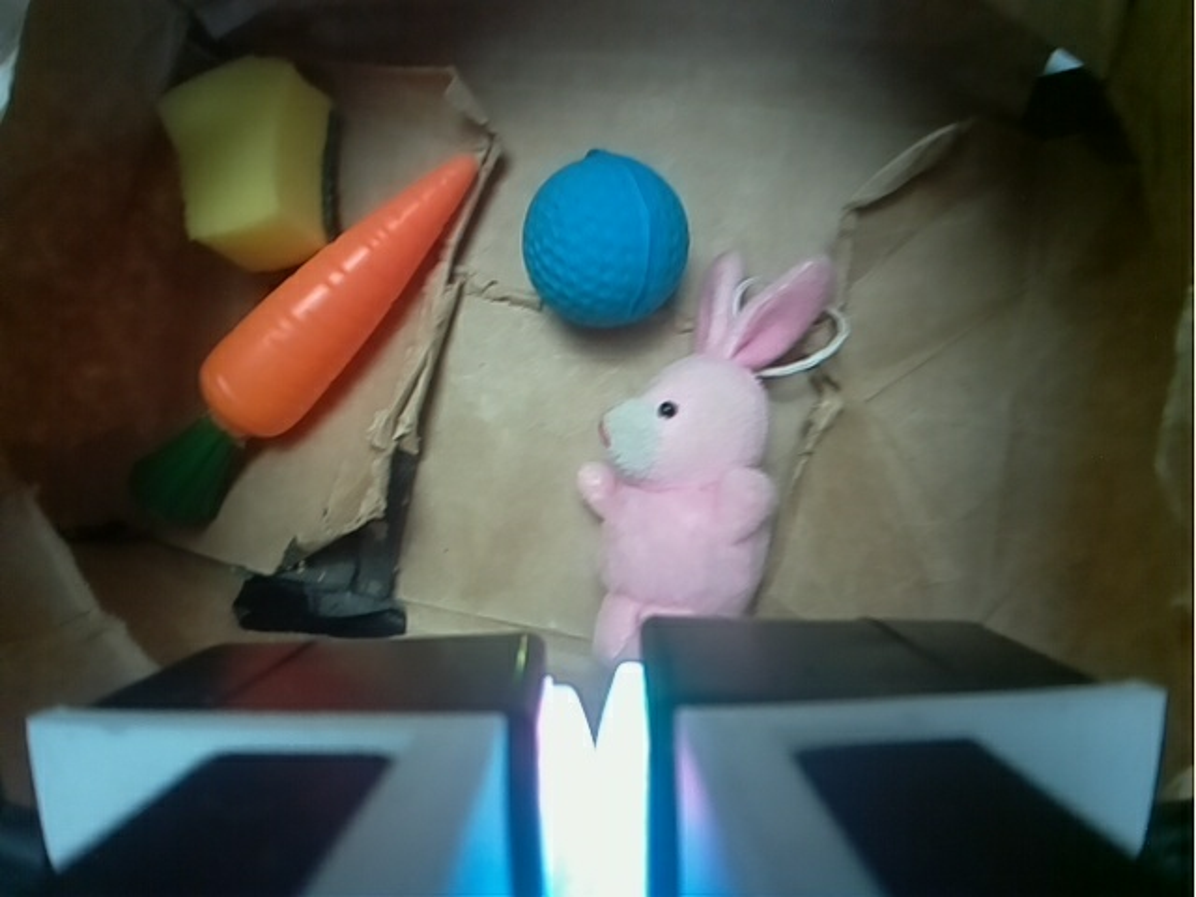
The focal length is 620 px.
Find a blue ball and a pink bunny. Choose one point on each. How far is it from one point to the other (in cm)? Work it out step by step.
Blue ball: pixel (604, 228), depth ≈ 13.7 cm
Pink bunny: pixel (683, 499), depth ≈ 13.9 cm
Gap in the image plane ≈ 6.3 cm
Depth gap = 13.9 − 13.7 = 0.2 cm
Distance = √(gap in the image plane² + depth gap²) = √(6.3² + 0.2²) = 6.3 cm
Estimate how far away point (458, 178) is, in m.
0.161
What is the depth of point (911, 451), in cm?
15.8
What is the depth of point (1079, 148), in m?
0.138
